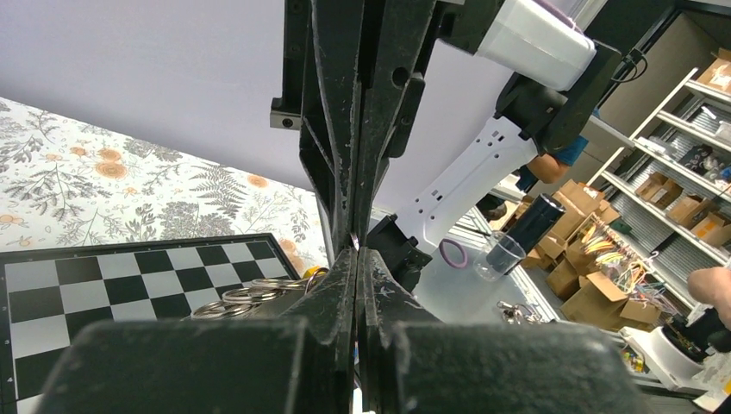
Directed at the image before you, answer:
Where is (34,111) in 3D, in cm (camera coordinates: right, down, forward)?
(-51.5, -15.4, 56.9)

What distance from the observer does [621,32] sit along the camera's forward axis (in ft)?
1.580

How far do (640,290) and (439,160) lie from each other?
269.1 centimetres

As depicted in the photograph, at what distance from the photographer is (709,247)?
2.987 m

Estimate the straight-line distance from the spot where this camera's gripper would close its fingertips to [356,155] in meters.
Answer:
0.042

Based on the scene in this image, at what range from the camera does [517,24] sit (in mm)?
307

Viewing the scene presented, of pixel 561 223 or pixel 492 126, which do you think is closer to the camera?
pixel 492 126

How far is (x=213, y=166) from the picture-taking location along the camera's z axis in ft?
2.241

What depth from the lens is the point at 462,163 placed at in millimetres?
490

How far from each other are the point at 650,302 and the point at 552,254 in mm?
847

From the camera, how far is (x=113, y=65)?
0.590 m

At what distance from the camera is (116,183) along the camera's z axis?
0.534 m

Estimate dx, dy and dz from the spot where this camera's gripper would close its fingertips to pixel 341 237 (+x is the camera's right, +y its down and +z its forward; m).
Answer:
(-0.008, -0.008, 0.005)

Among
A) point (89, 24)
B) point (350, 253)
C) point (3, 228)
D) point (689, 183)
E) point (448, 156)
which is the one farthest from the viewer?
point (689, 183)

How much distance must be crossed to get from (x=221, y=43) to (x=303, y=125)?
51.8 centimetres

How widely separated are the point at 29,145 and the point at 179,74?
0.234 m

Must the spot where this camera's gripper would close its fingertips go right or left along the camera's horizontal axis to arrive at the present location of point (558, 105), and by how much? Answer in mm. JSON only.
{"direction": "right", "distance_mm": 223}

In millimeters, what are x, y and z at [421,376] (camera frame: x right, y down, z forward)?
(5, 14, 31)

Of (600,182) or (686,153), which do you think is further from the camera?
(600,182)

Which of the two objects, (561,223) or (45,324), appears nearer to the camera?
(45,324)

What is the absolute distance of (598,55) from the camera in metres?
0.387

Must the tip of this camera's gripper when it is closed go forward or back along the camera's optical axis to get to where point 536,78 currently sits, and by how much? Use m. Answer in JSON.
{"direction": "forward", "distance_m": 0.231}

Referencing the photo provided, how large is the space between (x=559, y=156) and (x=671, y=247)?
151.21 inches

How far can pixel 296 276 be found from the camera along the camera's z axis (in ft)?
1.729

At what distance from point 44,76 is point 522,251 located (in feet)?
3.073

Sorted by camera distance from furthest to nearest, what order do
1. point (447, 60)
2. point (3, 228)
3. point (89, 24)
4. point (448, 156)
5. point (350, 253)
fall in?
point (448, 156) > point (447, 60) > point (89, 24) > point (3, 228) > point (350, 253)

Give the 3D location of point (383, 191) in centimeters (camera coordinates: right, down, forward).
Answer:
(3.6, -4.4, 85.2)
